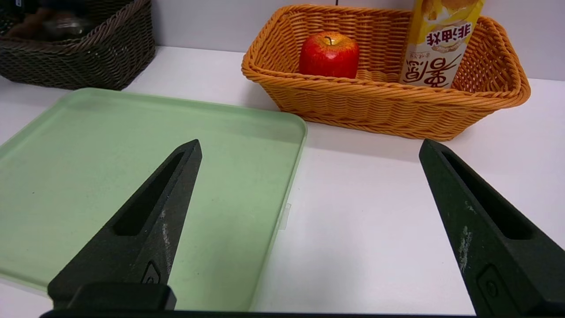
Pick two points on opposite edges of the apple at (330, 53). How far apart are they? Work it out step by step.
True span ≈ 7.4 cm
Edges: (301, 51), (359, 56)
Apparent span = √((359 - 301)² + (56 - 51)²) = 58 px
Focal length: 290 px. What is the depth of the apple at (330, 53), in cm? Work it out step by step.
Depth = focal length · true span / apparent span = 290 · 7.4 / 58 = 37.0 cm
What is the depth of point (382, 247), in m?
0.272
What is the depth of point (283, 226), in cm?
29.3
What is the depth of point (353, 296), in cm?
24.4
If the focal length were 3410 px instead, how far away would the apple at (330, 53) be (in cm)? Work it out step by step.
Depth = focal length · true span / apparent span = 3410 · 7.4 / 58 = 435.1 cm
